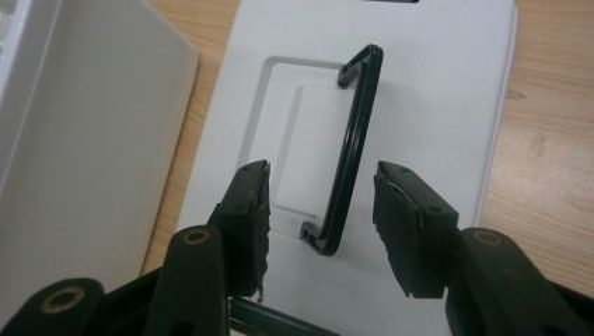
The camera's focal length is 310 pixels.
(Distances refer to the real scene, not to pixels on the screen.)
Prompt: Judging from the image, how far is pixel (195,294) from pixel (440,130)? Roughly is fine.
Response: Approx. 16 cm.

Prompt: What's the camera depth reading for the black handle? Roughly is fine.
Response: Approx. 14 cm.

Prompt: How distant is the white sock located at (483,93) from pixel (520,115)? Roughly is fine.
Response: No white sock in view.

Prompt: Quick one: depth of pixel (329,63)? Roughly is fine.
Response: Approx. 19 cm.

